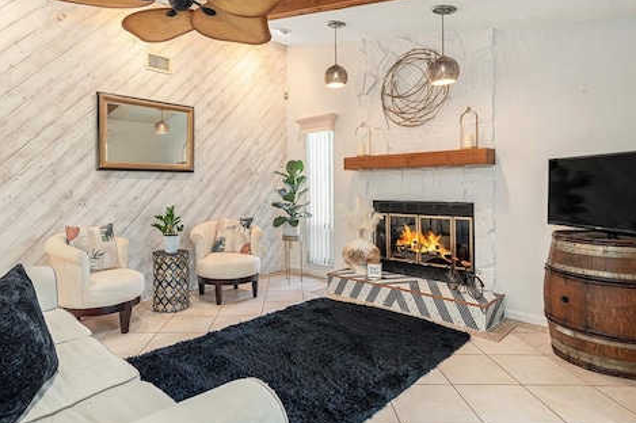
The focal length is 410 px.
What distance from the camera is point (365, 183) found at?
4.89 m

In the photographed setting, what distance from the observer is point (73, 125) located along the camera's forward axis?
350cm

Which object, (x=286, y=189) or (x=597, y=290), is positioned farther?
(x=286, y=189)

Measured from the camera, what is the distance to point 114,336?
318 centimetres

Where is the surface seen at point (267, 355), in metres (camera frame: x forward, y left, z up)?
(2.86, 0.36, -0.99)

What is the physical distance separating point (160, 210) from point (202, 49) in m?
1.91

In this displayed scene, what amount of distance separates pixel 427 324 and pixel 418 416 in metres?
1.36

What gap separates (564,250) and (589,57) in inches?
65.3

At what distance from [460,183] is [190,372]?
119 inches

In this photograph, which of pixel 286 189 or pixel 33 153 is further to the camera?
pixel 286 189

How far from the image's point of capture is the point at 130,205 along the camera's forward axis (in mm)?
3962

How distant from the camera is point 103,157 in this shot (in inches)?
145

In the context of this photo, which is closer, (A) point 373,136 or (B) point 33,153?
(B) point 33,153

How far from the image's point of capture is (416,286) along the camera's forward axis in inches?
155

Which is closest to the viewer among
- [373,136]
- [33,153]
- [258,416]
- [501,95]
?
[258,416]

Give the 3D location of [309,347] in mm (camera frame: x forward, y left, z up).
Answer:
(3036, 72, -984)

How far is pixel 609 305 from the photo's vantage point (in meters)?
2.66

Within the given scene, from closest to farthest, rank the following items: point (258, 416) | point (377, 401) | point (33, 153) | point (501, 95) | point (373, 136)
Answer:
point (258, 416) < point (377, 401) < point (33, 153) < point (501, 95) < point (373, 136)

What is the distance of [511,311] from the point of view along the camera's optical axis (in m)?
3.89

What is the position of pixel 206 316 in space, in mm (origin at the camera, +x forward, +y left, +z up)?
(3716, 1030, -956)

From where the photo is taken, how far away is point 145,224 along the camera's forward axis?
409 centimetres

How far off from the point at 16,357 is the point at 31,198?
8.40ft

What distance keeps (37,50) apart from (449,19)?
3.59 meters
